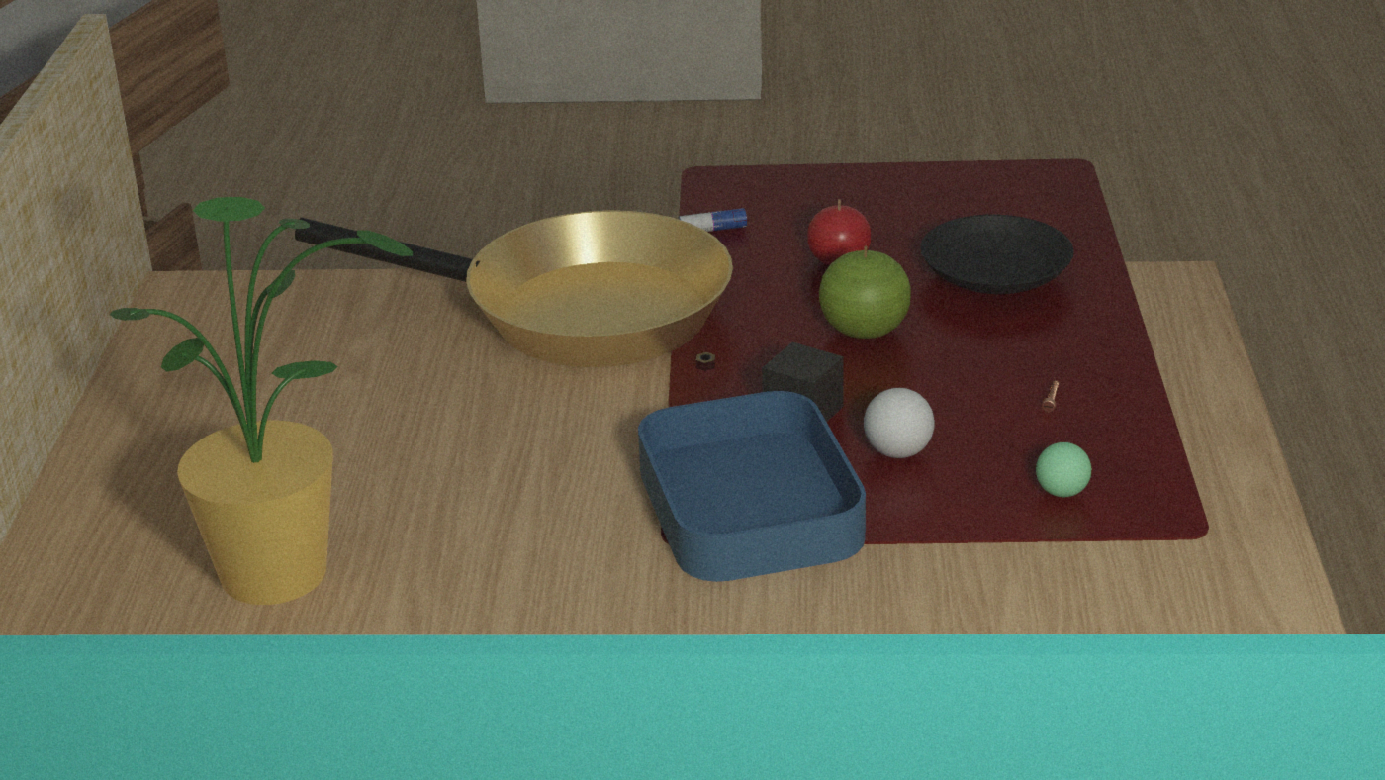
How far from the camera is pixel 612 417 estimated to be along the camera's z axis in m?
1.824

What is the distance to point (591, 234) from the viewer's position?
6.724 feet

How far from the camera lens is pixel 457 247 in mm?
3529

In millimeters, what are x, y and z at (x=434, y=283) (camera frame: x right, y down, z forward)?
(-243, -100, 2038)

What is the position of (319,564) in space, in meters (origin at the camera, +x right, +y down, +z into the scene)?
(-0.280, 0.131, 1.622)

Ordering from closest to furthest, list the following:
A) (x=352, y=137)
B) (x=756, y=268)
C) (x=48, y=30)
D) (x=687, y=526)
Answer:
(x=687, y=526)
(x=756, y=268)
(x=48, y=30)
(x=352, y=137)

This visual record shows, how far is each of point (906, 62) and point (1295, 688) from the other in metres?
2.905

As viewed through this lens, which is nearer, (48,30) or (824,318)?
(824,318)

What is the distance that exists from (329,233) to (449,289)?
0.408ft

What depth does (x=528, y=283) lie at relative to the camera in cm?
201.9

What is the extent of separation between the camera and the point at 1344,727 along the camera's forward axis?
4.432 feet

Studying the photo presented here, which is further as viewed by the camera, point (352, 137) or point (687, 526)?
point (352, 137)

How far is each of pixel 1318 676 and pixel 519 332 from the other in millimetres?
795

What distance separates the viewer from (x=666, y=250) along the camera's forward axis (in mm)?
2033

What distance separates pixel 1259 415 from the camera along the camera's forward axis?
179.5 centimetres

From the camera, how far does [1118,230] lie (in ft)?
11.511

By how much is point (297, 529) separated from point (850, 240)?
25.67 inches
